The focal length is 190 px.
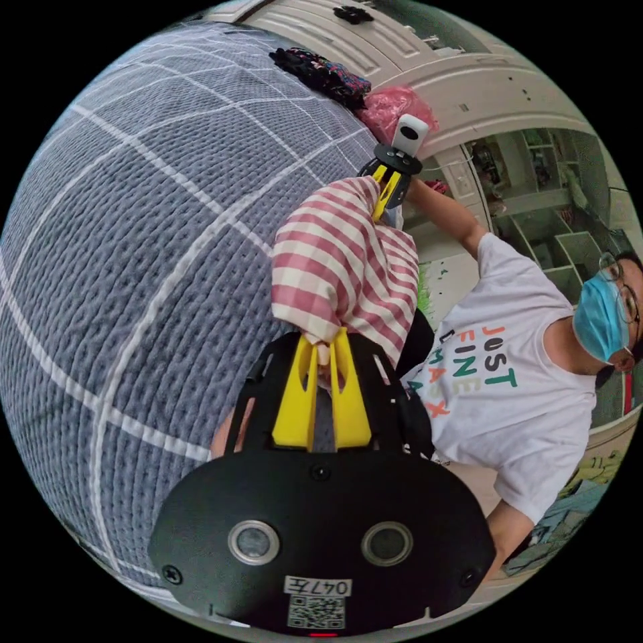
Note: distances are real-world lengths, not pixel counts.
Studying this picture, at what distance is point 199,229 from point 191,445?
16.2 centimetres

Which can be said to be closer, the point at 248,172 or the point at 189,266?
the point at 189,266

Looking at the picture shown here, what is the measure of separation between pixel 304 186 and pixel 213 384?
0.258 metres

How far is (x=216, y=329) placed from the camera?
0.125m

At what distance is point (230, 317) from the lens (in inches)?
5.25

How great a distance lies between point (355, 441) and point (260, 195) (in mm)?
226

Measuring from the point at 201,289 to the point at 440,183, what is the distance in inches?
48.82

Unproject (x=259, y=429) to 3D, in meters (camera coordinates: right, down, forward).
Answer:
(-0.024, 0.039, 0.062)

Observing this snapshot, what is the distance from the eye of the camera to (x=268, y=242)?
0.166 m

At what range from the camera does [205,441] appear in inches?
4.04

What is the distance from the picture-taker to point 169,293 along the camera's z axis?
0.102 meters

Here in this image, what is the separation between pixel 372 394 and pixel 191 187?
0.208 metres

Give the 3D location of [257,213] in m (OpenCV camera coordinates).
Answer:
(-0.066, -0.113, 0.162)

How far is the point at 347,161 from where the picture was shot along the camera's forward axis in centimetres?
31.0

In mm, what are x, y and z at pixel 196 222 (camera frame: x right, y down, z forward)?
(-103, -85, 118)

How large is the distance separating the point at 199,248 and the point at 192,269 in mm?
18

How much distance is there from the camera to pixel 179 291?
108mm

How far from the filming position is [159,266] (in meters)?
0.097

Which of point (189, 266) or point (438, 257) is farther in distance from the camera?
point (438, 257)

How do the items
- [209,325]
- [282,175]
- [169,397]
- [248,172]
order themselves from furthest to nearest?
[282,175] → [248,172] → [209,325] → [169,397]

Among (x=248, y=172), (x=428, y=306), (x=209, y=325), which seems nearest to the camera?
(x=209, y=325)

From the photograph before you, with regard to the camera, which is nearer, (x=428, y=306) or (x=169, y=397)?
(x=169, y=397)

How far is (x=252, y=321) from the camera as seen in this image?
145 millimetres
